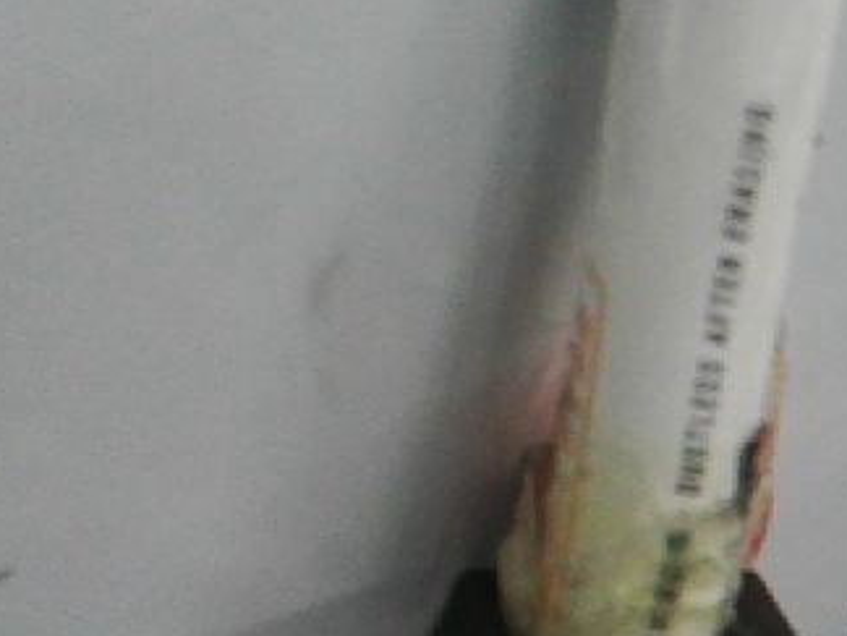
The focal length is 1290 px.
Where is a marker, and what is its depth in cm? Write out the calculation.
Pixel: (644, 506)
Endpoints: (578, 323), (778, 361)
Size in the image = √((778 − 578)² + (361 − 323)²) = 204 px
True size ≈ 1.5 cm
Distance = focal length × true size / size in the image = 1290 × 1.5 / 204 = 9.5 cm
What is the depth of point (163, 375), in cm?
8.9
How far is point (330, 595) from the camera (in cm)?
10.7
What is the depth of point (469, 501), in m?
0.108
